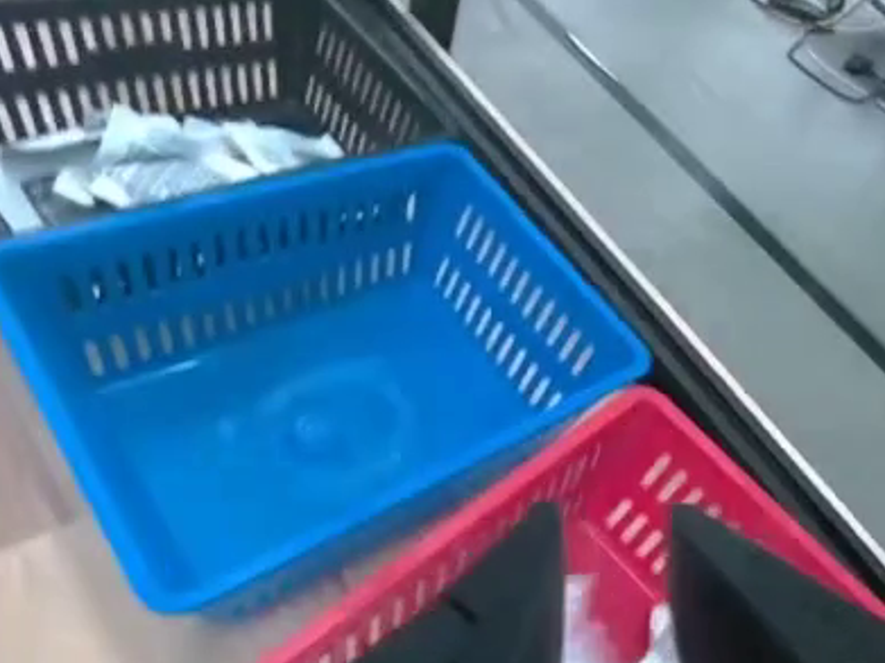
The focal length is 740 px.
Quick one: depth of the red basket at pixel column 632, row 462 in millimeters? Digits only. 233
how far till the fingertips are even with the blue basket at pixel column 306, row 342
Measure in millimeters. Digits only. 160
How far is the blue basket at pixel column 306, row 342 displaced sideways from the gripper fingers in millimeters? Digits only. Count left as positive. 98
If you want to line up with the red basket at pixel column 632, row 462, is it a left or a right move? right
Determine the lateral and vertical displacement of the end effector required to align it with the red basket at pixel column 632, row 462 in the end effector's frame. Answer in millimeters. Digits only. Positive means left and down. (-16, 43)
